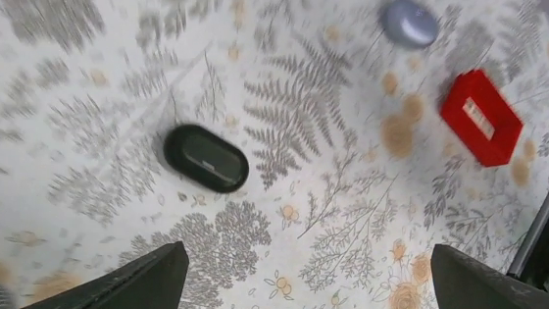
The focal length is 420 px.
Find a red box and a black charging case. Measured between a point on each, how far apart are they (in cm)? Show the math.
Red box: pixel (478, 125), depth ≈ 51.0 cm
Black charging case: pixel (201, 156), depth ≈ 30.5 cm
Difference across the image ≈ 28.9 cm
Depth difference = 51.0 − 30.5 = 20.5 cm
Distance = √(difference across the image² + depth difference²) = √(28.9² + 20.5²) = 35.4 cm
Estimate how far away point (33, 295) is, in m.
0.264
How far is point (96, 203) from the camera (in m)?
0.287
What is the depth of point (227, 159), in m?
0.317
